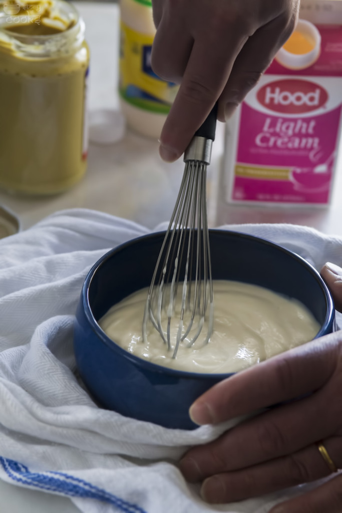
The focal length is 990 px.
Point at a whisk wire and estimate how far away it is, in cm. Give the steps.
Pixel: (186, 255)
Opposite edges: (173, 356), (216, 105)
Apparent size = √((216 - 173)² + (356 - 105)²) = 255 px
Real size ≈ 15.5 cm
Distance from the camera = focal length × real size / apparent size = 990 × 15.5 / 255 = 60.2 cm
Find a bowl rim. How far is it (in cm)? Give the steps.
Pixel: (177, 371)
Opposite edges: (87, 318), (327, 287)
Apparent size = √((327 - 87)² + (318 - 287)²) = 242 px
Real size ≈ 13.5 cm
Distance from the camera = focal length × real size / apparent size = 990 × 13.5 / 242 = 55.2 cm
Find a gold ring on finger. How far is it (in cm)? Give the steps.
Pixel: (326, 457)
Opposite edges: (317, 442), (335, 471)
Apparent size = √((335 - 317)² + (471 - 442)²) = 34 px
Real size ≈ 1.9 cm
Distance from the camera = focal length × real size / apparent size = 990 × 1.9 / 34 = 55.3 cm
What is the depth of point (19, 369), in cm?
59.2
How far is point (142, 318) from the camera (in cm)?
60.8
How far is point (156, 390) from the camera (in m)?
0.53
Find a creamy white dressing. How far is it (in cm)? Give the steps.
Pixel: (231, 335)
Opposite edges: (108, 334), (319, 324)
Apparent size = √((319 - 108)² + (334 - 324)²) = 211 px
Real size ≈ 12.7 cm
Distance from the camera = focal length × real size / apparent size = 990 × 12.7 / 211 = 59.6 cm
